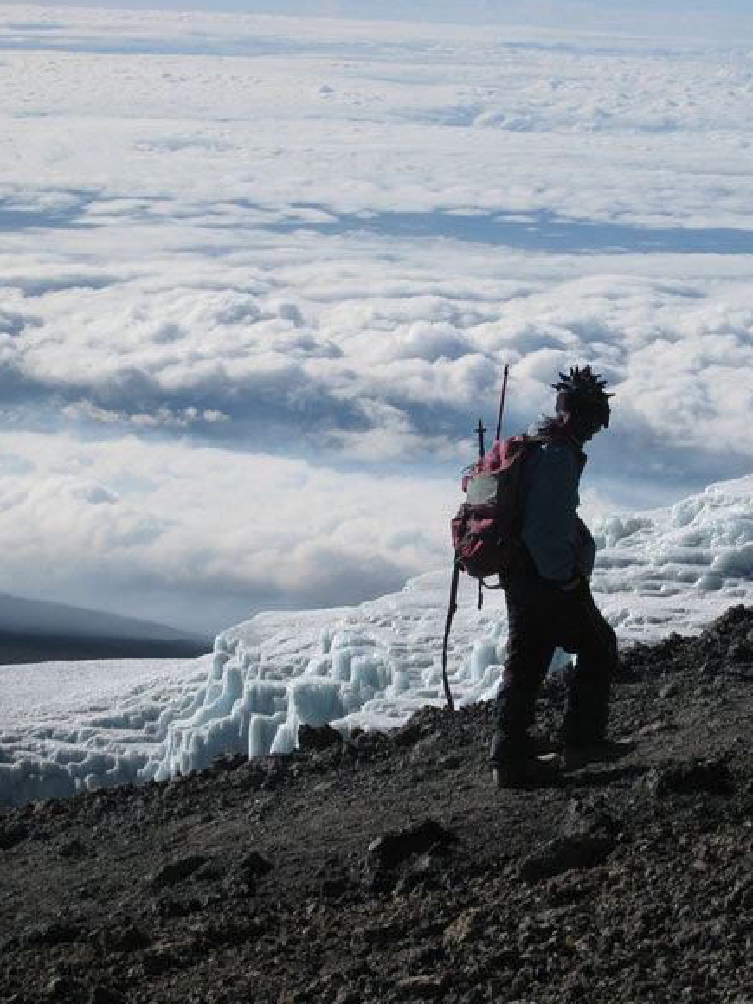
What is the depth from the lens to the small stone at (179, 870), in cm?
748.8
